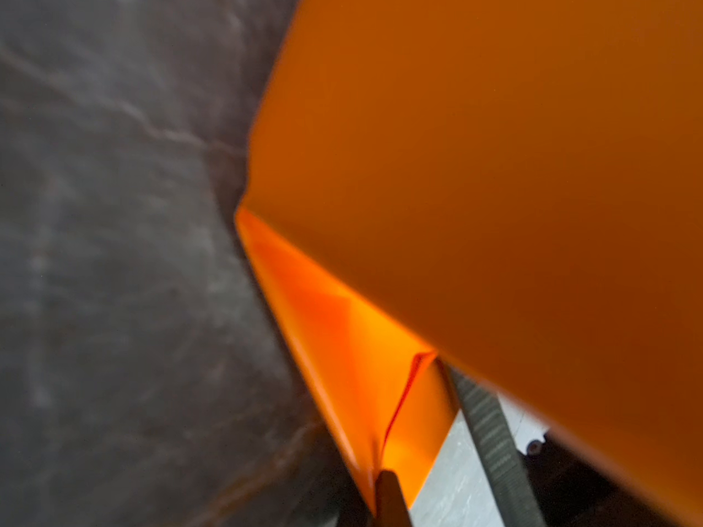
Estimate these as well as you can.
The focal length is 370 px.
**So how far away from us is pixel (190, 211) in this picture?
(a) 5mm
(b) 45mm
(c) 22mm
(d) 11mm**
(b)

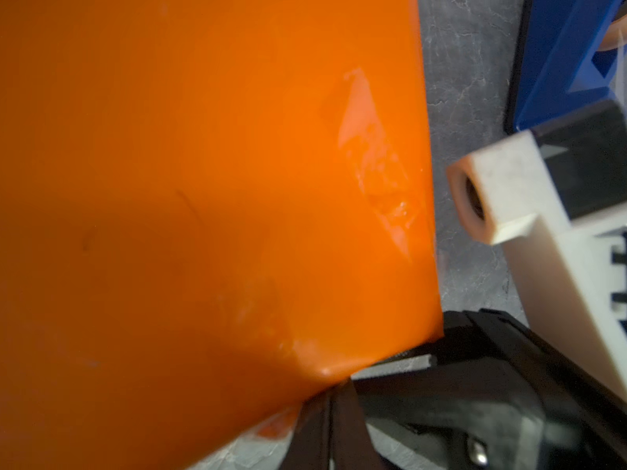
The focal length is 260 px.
**So how far away from us is pixel (303, 167) in this picture?
(a) 63mm
(b) 90mm
(c) 44mm**
(a)

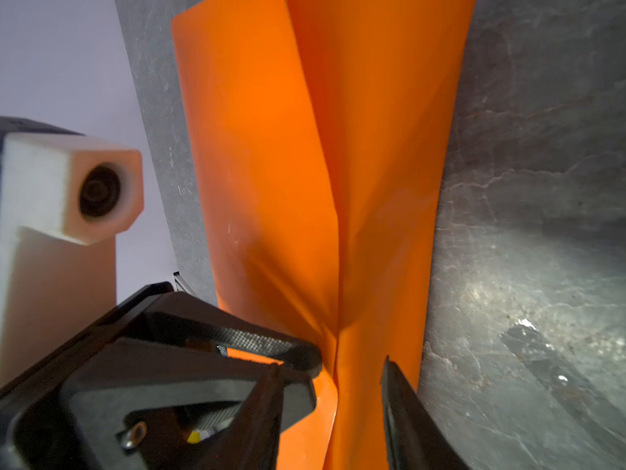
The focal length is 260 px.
**So how far away from us is pixel (126, 429) in this picture?
(a) 98mm
(b) 45mm**
(a)

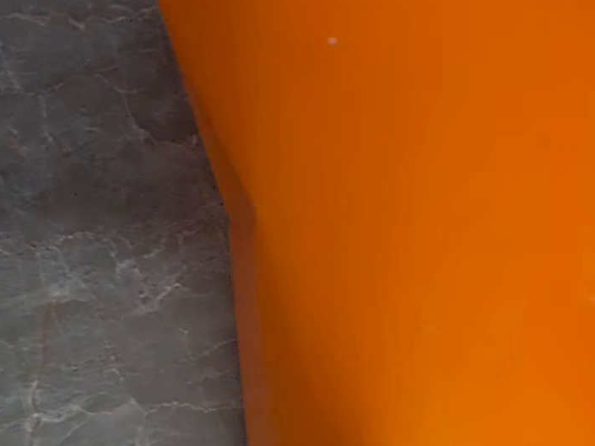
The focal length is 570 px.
**So how far away from us is pixel (397, 244) in this picture?
(a) 54mm
(b) 211mm
(c) 106mm**
(c)

